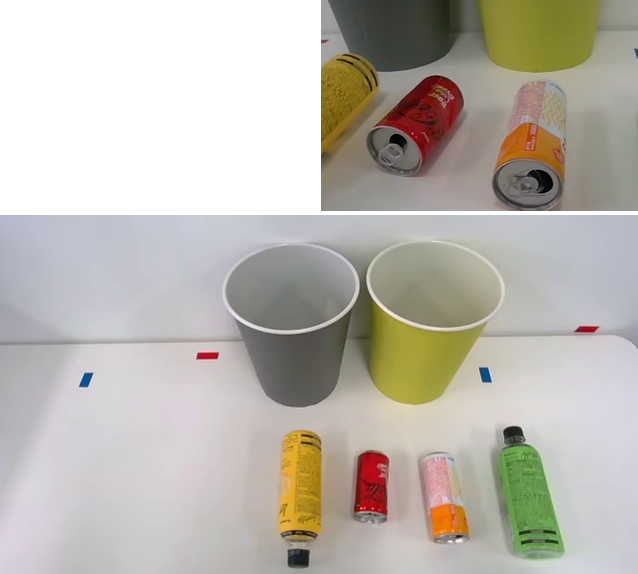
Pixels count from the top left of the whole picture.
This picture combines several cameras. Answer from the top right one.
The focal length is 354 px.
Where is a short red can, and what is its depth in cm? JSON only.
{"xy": [415, 121], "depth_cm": 30.3}
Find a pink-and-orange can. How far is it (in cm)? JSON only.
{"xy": [533, 145], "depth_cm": 25.6}
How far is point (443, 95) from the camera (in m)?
0.34
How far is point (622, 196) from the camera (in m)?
0.28
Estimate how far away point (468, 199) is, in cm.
28.7
